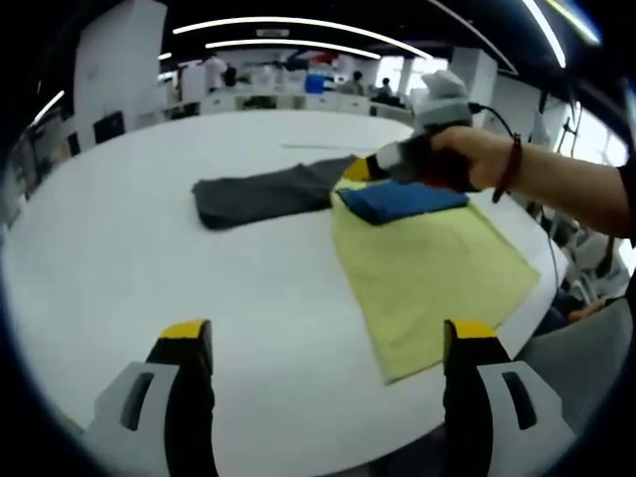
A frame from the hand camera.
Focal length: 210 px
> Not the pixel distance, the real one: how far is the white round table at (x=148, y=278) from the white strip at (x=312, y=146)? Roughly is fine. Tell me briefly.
That's roughly 48 centimeters.
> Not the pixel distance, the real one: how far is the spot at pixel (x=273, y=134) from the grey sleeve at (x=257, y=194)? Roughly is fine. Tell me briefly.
That's roughly 37 centimeters.
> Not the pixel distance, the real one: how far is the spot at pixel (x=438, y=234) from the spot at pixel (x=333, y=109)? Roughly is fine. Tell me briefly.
That's roughly 237 centimeters.
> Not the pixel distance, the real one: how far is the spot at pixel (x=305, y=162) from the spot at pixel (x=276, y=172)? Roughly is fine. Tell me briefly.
That's roughly 9 centimeters.
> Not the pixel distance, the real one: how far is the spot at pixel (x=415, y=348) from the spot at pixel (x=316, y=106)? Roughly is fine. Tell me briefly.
That's roughly 248 centimeters.
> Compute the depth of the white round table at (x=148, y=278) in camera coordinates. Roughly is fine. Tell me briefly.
The white round table at (x=148, y=278) sits about 17 centimeters away.
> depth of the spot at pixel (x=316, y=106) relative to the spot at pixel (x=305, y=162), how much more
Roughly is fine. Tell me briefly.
Roughly 164 centimeters.
